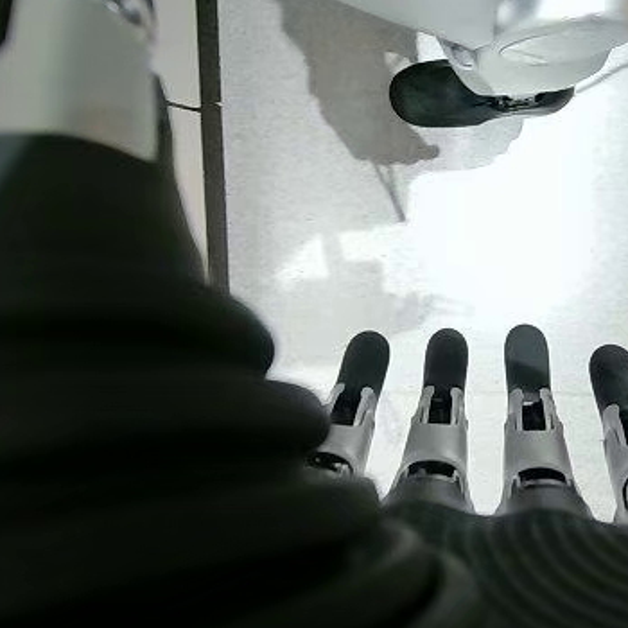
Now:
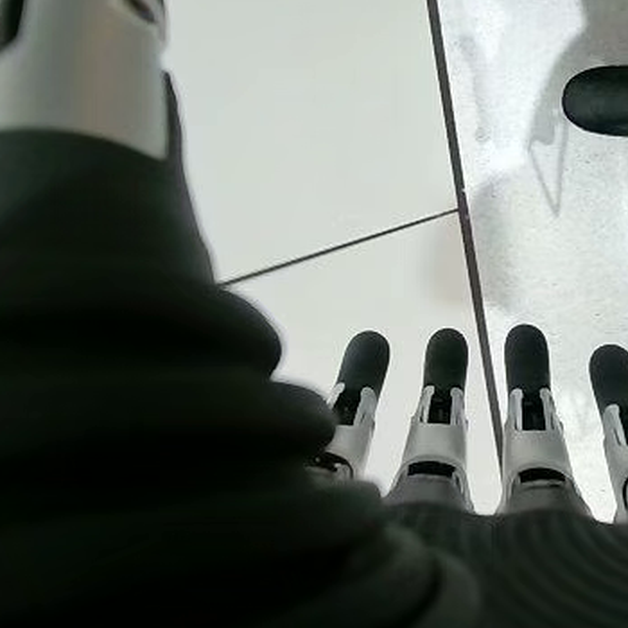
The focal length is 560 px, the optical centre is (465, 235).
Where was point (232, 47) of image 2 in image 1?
out of view
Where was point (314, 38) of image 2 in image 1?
out of view
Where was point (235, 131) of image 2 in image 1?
out of view
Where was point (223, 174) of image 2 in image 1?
out of view
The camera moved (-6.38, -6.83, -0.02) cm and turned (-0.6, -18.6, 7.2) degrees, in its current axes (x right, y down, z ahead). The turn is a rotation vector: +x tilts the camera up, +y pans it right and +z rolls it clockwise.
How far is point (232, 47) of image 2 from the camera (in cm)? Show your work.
Same point in image 1: out of view, so can't triangulate
Estimated depth ≈ 25.9 cm
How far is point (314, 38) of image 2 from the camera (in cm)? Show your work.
Same point in image 1: out of view, so can't triangulate
Estimated depth ≈ 32.5 cm
